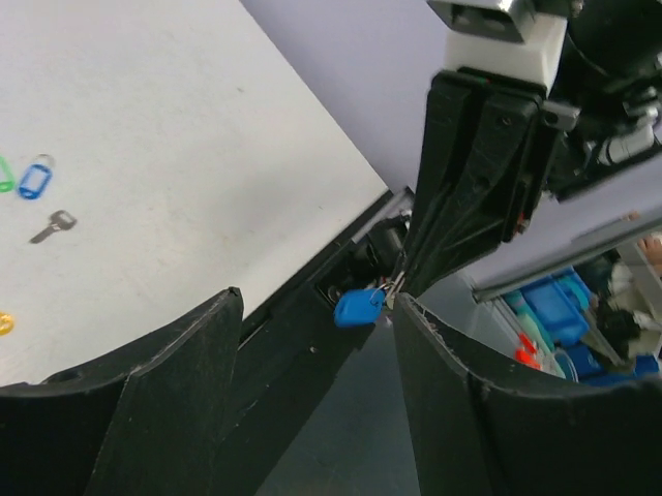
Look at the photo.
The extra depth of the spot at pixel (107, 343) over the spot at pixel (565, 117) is 24.3 centimetres.
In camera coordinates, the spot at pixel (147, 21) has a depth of 66.7 centimetres.
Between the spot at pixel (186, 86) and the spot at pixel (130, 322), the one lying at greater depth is the spot at pixel (186, 86).
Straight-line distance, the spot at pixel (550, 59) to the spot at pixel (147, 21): 69.1 centimetres.
